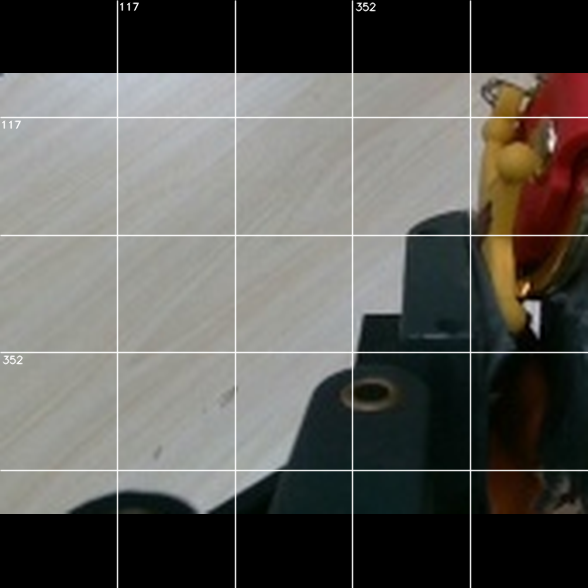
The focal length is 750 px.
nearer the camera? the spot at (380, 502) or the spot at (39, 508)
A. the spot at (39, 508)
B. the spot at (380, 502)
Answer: B.
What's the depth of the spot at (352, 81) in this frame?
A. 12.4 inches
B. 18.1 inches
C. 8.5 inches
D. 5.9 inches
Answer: A.
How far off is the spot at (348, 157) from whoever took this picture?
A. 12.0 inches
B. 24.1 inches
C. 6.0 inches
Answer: A.
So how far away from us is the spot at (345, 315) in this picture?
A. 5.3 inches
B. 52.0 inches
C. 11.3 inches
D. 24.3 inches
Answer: C.
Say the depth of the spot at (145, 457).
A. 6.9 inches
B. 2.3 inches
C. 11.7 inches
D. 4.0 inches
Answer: C.
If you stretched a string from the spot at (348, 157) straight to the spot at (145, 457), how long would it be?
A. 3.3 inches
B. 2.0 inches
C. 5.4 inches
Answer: C.
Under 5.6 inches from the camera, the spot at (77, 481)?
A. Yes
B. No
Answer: B.
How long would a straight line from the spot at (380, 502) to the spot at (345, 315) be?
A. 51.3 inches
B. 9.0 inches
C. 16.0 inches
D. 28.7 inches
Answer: B.
